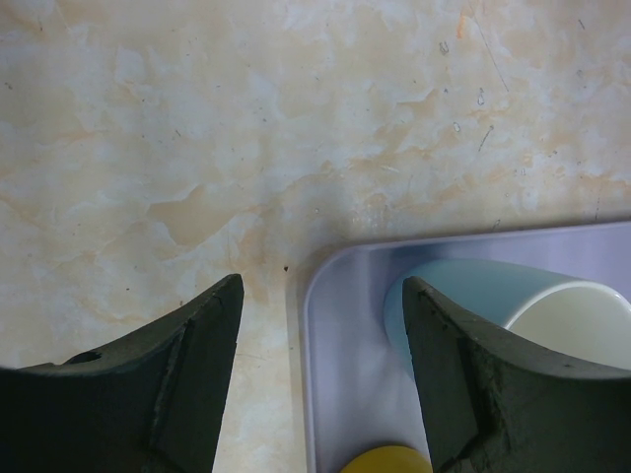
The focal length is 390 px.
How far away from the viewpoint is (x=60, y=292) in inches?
7.50

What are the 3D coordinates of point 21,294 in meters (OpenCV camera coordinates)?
(-0.147, 0.028, 0.186)

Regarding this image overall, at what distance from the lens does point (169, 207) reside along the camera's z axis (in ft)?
0.654

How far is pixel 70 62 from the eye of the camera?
18.1 cm

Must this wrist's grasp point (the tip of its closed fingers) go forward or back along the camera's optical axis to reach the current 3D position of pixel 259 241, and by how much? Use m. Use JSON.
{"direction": "forward", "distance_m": 0.064}

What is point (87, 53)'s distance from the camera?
182 millimetres

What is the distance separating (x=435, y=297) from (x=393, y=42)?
165mm

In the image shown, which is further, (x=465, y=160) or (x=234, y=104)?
(x=465, y=160)

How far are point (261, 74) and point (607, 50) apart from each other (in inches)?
9.31

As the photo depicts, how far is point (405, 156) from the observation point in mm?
230

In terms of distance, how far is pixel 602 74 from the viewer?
26.0 cm

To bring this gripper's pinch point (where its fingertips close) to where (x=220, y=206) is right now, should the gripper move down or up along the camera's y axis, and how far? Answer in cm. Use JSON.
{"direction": "up", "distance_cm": 3.6}

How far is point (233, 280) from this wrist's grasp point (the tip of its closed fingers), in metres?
0.034

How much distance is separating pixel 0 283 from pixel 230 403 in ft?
0.429

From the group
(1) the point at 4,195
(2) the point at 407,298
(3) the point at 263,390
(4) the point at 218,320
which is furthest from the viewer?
(3) the point at 263,390

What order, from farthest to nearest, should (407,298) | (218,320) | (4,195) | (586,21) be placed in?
1. (586,21)
2. (4,195)
3. (407,298)
4. (218,320)

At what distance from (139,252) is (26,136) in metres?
0.074

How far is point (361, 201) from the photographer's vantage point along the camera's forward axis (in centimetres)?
22.6

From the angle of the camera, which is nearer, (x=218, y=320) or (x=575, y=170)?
(x=218, y=320)

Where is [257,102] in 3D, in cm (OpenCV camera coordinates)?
(-3.3, -7.2, 20.5)

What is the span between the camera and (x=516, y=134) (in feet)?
0.813

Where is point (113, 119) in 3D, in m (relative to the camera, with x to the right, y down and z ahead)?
(-0.102, -0.058, 0.188)

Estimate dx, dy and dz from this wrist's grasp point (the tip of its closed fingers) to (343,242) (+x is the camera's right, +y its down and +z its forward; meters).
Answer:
(0.013, -0.016, 0.076)

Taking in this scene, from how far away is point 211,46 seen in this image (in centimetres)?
19.6

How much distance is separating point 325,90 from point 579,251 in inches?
8.20

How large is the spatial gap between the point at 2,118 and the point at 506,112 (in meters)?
0.276

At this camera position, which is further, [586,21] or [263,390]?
[586,21]
